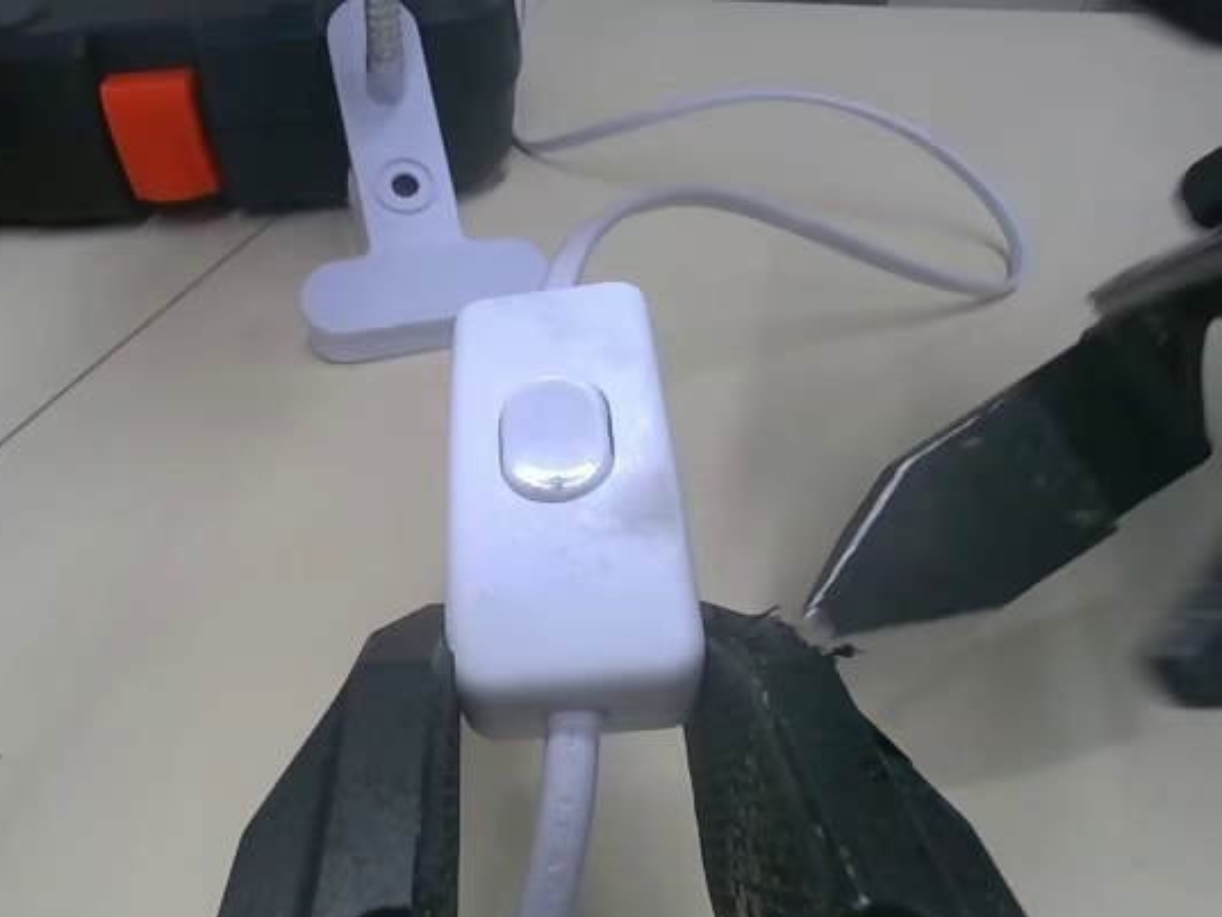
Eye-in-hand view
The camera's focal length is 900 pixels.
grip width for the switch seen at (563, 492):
0.5 inches
